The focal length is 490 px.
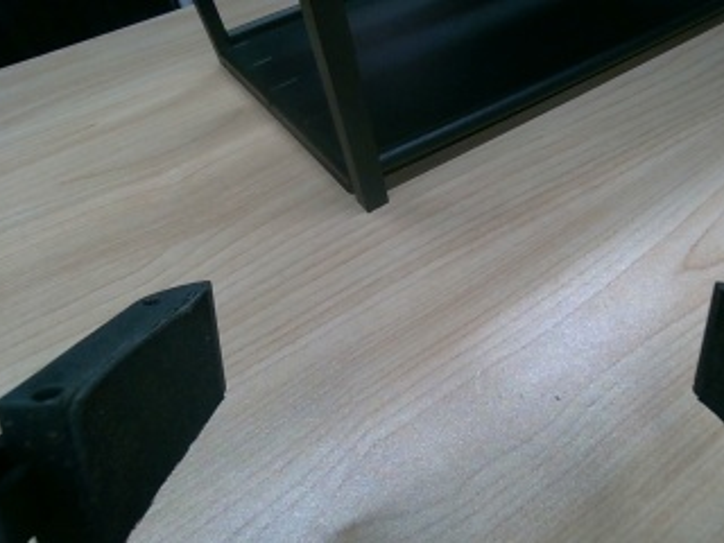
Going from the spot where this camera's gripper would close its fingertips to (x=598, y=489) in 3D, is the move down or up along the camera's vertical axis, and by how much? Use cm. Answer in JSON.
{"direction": "down", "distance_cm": 3.4}

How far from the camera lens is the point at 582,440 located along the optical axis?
9.7 centimetres

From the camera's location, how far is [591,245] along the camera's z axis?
13.3 cm

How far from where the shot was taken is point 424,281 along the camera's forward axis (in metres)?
0.137

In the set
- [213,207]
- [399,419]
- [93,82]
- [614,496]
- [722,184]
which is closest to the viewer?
[614,496]

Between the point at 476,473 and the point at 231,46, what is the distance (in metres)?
0.252

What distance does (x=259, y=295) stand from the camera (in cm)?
14.7

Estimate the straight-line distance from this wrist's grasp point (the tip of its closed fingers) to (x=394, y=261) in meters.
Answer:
0.036

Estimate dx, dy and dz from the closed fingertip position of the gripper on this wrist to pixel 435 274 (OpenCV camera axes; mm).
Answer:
(1, -7, 26)

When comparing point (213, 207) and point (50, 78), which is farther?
point (50, 78)

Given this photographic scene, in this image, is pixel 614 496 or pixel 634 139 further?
pixel 634 139

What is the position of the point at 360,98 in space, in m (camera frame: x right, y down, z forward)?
(0.000, -0.048, 0.138)

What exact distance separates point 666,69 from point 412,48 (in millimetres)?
111

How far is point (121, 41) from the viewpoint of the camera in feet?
1.209

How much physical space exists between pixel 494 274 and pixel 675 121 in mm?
99

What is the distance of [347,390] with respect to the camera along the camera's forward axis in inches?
4.65

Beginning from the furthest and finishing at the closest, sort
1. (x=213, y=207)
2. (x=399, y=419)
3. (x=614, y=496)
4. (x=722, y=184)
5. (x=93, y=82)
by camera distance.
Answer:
(x=93, y=82)
(x=213, y=207)
(x=722, y=184)
(x=399, y=419)
(x=614, y=496)

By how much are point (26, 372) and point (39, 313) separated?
0.97 inches

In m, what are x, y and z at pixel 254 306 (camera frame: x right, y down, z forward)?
(-0.030, 0.010, 0.145)

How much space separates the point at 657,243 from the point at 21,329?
0.189 metres

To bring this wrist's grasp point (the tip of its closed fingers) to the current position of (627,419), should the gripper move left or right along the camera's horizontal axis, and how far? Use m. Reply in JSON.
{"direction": "right", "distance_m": 0.036}

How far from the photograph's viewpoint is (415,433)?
0.107 m

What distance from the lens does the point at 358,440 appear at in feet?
0.356

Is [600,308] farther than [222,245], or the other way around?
[222,245]

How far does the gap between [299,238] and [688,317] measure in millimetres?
113

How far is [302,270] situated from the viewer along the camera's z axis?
0.151 m

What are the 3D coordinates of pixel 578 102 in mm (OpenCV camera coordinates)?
(85, -67, 187)
